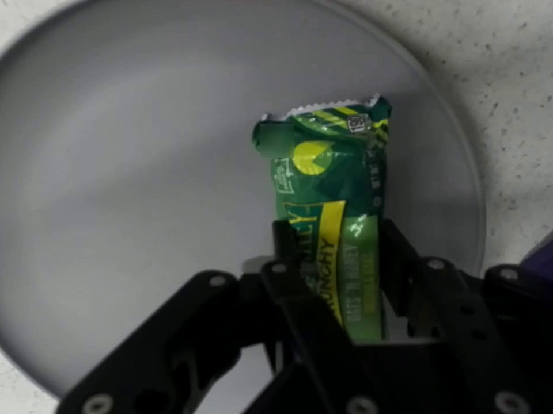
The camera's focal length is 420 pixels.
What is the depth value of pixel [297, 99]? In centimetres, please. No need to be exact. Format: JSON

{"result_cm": 19}

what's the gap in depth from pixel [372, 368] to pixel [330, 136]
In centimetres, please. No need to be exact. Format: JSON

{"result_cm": 6}

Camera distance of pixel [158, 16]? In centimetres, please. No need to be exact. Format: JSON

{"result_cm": 17}

